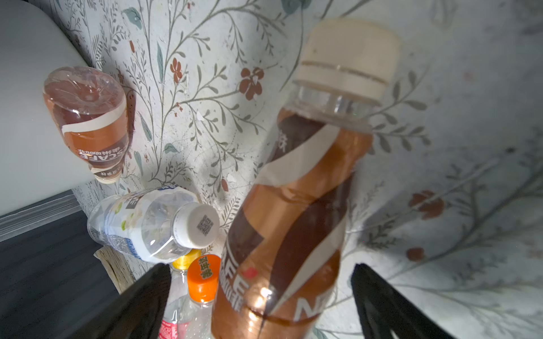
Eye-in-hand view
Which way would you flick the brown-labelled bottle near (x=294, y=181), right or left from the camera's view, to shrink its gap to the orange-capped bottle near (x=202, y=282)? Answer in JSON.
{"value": "left"}
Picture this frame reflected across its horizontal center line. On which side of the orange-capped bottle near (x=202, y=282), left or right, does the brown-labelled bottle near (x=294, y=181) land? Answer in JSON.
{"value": "right"}
